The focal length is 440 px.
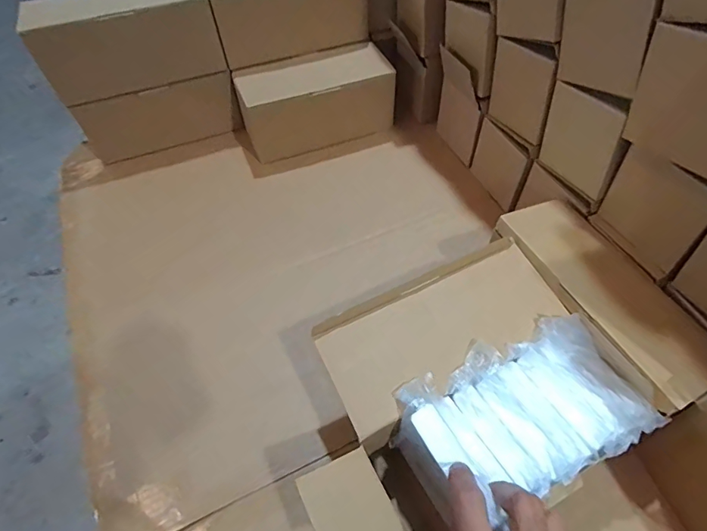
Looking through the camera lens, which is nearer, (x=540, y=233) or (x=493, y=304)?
(x=493, y=304)

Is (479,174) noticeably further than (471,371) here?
Yes

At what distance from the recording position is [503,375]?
0.352 m

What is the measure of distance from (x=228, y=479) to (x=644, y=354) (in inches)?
14.74

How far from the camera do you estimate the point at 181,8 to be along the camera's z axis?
1.787ft

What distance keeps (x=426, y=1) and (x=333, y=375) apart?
0.483m

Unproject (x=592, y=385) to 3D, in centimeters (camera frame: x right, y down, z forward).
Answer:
(19.1, 9.6, 34.6)

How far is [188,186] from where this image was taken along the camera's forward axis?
65.2 cm

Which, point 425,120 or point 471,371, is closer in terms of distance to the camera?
point 471,371

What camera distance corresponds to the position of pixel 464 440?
1.068ft

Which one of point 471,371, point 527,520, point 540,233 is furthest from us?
point 540,233

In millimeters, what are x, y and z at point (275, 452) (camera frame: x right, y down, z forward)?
(-73, 176, 418)

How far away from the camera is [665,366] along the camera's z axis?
13.60 inches

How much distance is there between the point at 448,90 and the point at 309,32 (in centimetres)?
22.0

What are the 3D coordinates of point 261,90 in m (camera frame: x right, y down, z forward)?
(-0.121, -0.232, 0.577)

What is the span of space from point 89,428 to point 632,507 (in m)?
0.507

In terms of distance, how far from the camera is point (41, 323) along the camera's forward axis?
1448mm

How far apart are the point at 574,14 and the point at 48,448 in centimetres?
145.3

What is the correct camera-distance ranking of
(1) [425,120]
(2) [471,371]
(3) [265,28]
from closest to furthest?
(2) [471,371] → (3) [265,28] → (1) [425,120]

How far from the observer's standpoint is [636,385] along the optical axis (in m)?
0.337

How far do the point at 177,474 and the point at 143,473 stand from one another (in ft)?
0.105

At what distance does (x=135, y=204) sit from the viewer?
0.635 m

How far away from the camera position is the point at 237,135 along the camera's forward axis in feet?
2.316
